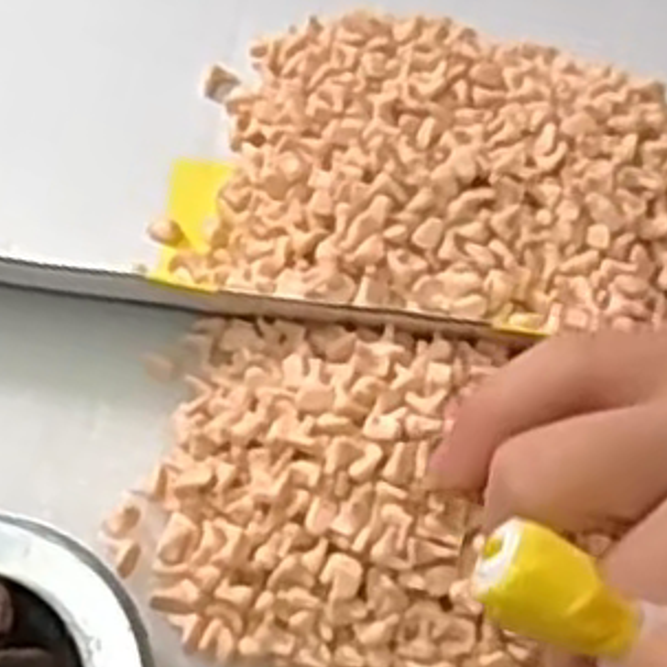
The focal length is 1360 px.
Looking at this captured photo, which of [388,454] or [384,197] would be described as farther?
[384,197]

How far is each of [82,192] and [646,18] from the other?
6.28 inches

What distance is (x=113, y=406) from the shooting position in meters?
0.29

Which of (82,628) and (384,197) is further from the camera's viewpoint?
(384,197)

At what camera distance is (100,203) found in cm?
31.3

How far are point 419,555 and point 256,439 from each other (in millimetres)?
39

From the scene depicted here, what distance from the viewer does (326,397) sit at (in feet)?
0.88

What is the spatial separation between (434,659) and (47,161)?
0.15 metres

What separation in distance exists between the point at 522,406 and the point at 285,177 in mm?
84

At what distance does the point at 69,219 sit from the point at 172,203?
0.080 feet

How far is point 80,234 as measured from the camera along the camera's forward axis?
309mm

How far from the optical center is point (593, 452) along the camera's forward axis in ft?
0.75

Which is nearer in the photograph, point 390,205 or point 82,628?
point 82,628

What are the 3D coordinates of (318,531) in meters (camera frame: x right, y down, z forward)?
(-0.003, 0.037, 0.260)

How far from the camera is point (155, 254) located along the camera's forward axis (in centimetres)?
30.4

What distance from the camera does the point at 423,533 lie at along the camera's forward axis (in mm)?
259

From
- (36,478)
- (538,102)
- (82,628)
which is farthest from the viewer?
(538,102)

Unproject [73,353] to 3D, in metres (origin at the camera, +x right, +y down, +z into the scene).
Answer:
(-0.057, 0.004, 0.296)

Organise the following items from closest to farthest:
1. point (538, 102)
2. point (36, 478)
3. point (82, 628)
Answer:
point (82, 628) < point (36, 478) < point (538, 102)

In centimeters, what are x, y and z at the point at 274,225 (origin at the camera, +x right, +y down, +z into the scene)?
(-1.3, -2.4, 29.8)

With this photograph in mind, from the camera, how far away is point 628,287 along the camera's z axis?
11.53 inches

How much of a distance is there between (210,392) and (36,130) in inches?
3.46

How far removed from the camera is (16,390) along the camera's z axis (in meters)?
0.29
